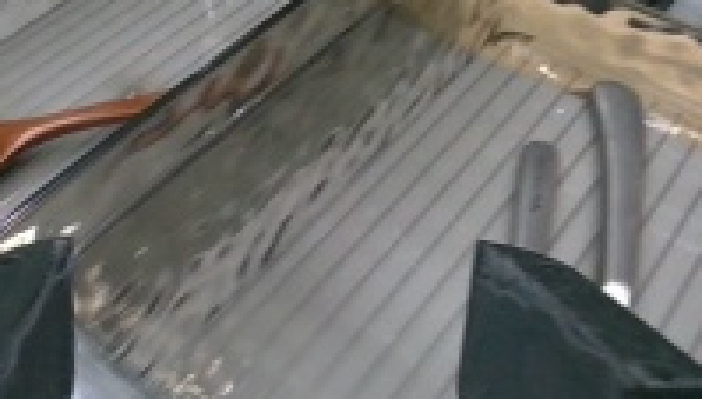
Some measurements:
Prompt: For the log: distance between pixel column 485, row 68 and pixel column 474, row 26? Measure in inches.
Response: around 0.7 inches

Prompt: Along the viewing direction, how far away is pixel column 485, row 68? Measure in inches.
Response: around 13.5 inches

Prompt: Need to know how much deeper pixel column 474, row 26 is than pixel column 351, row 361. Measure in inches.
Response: around 4.0 inches

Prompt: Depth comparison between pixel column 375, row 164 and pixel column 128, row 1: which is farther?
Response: pixel column 128, row 1

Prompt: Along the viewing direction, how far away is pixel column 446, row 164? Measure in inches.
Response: around 11.8 inches

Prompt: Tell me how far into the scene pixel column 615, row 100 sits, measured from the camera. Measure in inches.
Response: around 13.0 inches

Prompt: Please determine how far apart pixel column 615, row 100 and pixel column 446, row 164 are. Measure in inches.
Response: around 3.0 inches

